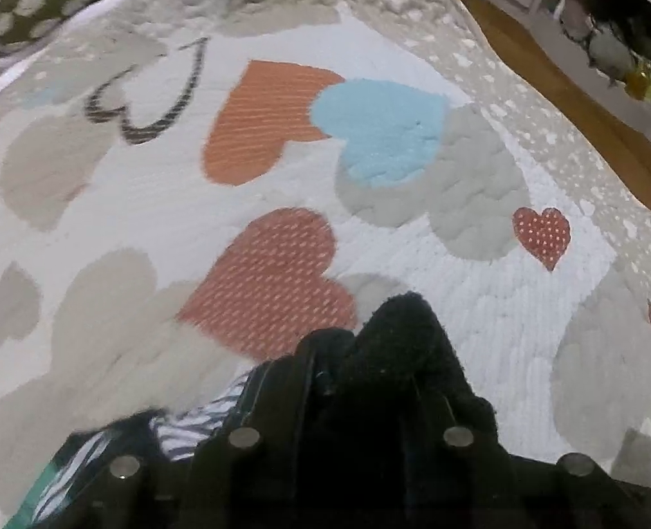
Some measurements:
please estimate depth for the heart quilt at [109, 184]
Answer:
24.6 centimeters
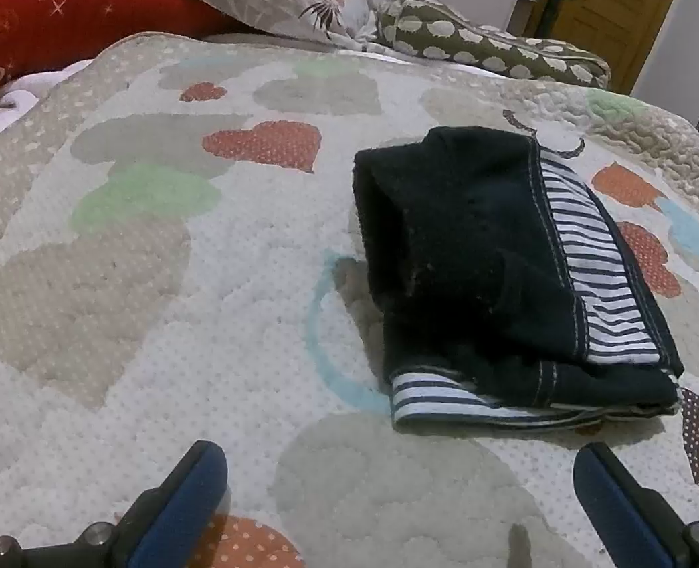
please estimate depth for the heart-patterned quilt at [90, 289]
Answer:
17.1 centimeters
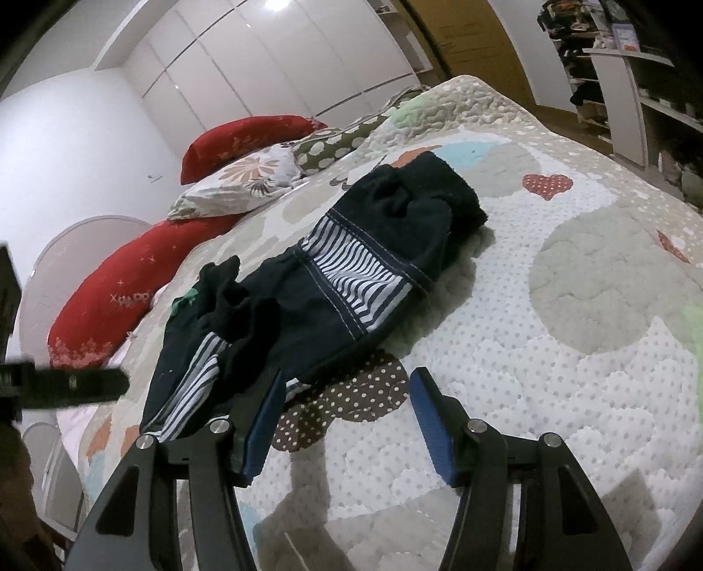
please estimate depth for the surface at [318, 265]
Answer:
19.9 centimeters
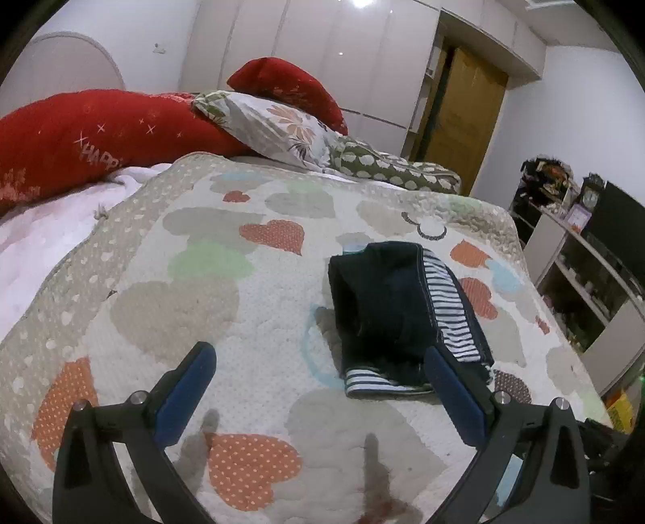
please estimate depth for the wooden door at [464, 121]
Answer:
211.0 centimeters
